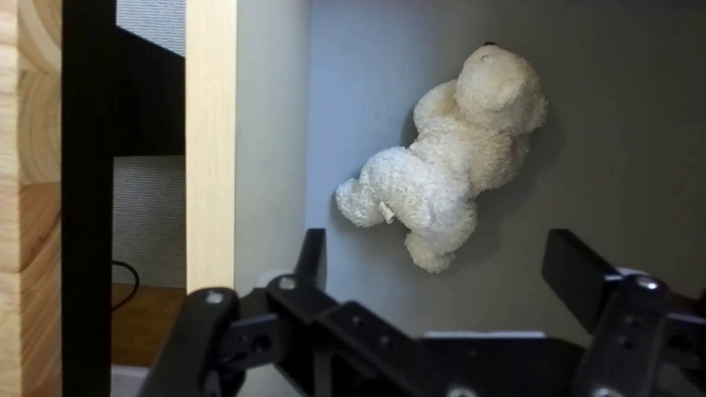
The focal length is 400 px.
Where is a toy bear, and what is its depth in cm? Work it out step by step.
Location: (441, 166)
Opposite edges: (398, 219), (519, 56)
Size in pixels = √((519 − 398)² + (219 − 56)²) = 203 px
True size ≈ 14.9 cm
Distance = focal length × true size / size in pixels = 400 × 14.9 / 203 = 29.4 cm
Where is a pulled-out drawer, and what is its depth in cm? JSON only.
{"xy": [210, 137], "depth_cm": 21.1}
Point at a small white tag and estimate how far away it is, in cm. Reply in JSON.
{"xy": [386, 212], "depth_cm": 33.8}
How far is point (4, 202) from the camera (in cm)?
22.3
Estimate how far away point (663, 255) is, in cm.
37.3
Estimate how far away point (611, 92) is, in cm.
35.7
